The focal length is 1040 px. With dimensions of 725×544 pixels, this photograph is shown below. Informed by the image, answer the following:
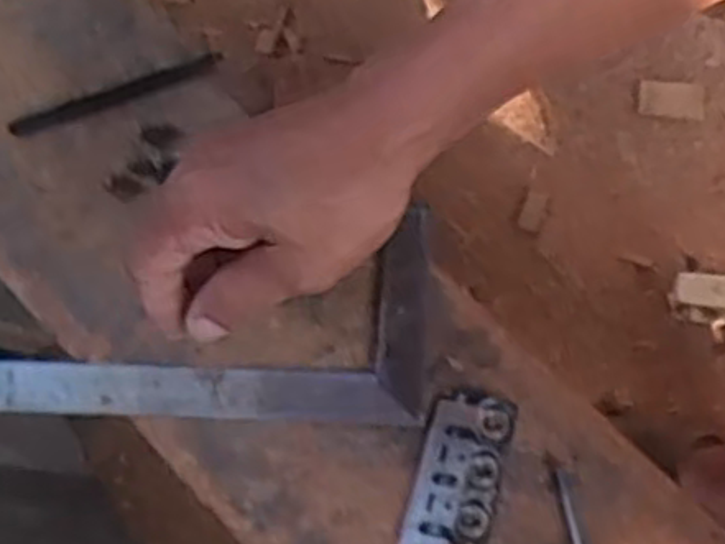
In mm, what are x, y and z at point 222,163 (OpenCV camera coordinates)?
(-56, -44, 419)

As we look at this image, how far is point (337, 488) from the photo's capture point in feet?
1.772

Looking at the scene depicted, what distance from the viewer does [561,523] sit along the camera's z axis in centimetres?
52.4

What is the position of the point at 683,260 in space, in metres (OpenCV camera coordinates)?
(0.387, -0.014, 1.248)

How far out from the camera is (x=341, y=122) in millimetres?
417

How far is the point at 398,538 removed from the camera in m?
0.528

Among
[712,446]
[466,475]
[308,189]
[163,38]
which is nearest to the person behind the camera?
[308,189]

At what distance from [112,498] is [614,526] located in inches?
25.56

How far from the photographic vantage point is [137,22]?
671mm

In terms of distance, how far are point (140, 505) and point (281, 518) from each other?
538 mm

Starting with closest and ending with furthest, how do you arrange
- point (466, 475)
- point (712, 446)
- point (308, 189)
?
point (308, 189) < point (466, 475) < point (712, 446)

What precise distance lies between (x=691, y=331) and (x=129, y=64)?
797 mm

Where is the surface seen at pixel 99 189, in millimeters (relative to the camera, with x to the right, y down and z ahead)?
(-157, -49, 621)

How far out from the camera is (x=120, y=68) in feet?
2.155

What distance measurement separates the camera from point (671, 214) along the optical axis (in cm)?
126.7

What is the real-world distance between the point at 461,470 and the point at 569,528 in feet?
0.202

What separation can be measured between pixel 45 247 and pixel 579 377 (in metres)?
0.767

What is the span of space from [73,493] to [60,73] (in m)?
0.487

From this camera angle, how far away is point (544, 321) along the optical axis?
1247 millimetres

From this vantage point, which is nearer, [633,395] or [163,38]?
[163,38]

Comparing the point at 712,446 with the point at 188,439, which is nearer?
the point at 188,439

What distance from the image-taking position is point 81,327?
58.5cm
